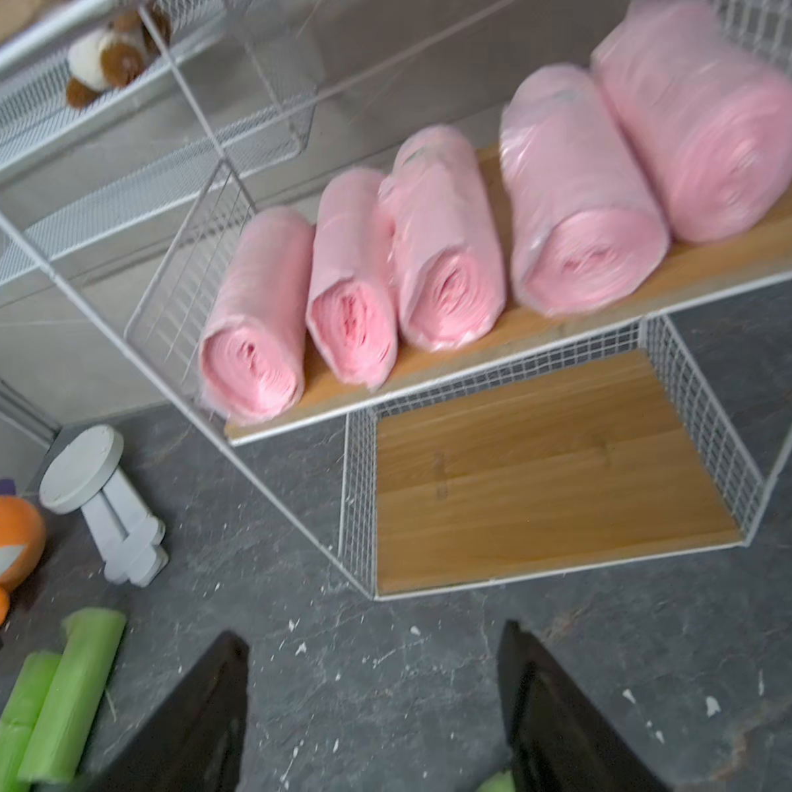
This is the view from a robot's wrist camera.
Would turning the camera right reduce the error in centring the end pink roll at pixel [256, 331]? no
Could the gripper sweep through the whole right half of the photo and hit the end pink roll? no
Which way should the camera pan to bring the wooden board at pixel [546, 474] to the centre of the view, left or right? right
